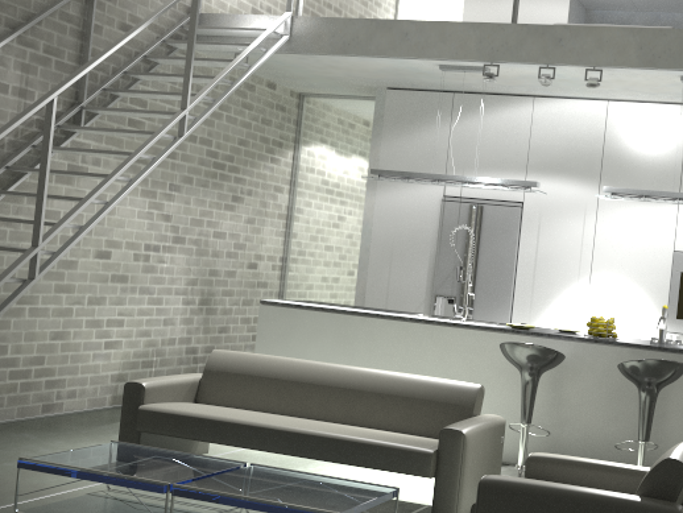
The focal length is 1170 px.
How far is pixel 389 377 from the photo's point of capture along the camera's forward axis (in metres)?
7.02

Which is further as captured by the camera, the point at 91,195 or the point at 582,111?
the point at 582,111

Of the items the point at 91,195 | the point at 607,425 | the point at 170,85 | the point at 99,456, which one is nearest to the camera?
the point at 99,456

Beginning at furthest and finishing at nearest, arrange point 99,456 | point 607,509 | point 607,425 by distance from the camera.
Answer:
point 607,425 → point 99,456 → point 607,509

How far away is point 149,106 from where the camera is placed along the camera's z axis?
9571 mm

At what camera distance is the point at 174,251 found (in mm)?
10114

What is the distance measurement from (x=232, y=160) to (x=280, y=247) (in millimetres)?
1366

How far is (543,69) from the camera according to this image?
9044 millimetres

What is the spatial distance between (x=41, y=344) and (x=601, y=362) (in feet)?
13.1

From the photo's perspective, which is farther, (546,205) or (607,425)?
(546,205)

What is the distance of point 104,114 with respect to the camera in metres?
8.83

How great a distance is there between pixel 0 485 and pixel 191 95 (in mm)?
3347

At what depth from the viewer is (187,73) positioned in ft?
27.4

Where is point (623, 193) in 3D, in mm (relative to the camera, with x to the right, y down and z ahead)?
(2145, -484, 8767)

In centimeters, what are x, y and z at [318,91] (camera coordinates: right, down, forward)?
(-22, -165, 1177)

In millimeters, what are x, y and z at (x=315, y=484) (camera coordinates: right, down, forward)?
(-121, 1107, 5712)

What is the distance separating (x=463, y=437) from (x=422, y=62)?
4143 millimetres

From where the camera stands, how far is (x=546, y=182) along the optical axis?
10.3 metres

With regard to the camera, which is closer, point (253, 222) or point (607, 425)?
point (607, 425)

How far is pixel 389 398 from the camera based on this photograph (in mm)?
6935

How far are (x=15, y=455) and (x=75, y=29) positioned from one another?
3.17 m

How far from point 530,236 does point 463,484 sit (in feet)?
14.9

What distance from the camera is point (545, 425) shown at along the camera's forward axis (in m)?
8.28
